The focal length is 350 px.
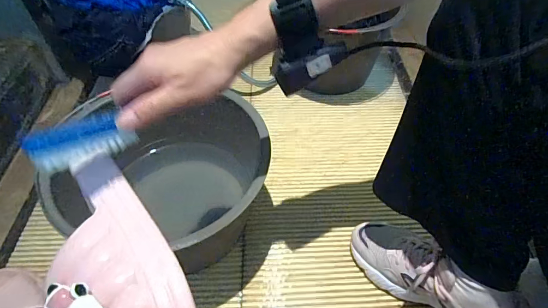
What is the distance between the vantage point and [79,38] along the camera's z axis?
0.592m

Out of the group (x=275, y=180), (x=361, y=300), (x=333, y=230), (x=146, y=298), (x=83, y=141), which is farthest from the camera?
(x=275, y=180)

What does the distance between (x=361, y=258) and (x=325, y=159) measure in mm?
204

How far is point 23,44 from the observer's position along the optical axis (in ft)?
2.300

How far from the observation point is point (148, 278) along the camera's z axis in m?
0.248

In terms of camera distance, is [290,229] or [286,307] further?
[290,229]

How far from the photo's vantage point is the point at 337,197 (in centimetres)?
59.7

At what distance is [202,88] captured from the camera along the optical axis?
0.288m

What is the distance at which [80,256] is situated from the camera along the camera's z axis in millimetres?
261

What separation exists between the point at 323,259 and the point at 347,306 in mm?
75

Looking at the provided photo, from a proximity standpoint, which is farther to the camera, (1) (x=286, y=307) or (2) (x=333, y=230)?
(2) (x=333, y=230)

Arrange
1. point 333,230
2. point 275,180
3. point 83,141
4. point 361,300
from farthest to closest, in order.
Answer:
1. point 275,180
2. point 333,230
3. point 361,300
4. point 83,141

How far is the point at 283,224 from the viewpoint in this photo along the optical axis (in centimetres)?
56.3

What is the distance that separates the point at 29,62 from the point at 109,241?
61.8 cm

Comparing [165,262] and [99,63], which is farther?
[99,63]

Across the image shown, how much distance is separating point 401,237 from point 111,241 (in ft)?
1.246

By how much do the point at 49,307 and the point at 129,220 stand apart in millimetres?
73

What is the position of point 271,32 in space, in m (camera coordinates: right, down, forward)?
(-0.002, -0.102, 0.290)

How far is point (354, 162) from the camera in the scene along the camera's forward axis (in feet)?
2.105

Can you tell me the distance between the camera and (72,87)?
77.0 centimetres

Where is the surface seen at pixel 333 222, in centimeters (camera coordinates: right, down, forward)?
(9.9, 11.3, 56.6)

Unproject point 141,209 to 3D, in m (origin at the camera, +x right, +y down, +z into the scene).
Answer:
(-0.107, 0.045, 0.288)

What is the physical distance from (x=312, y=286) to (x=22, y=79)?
0.645m
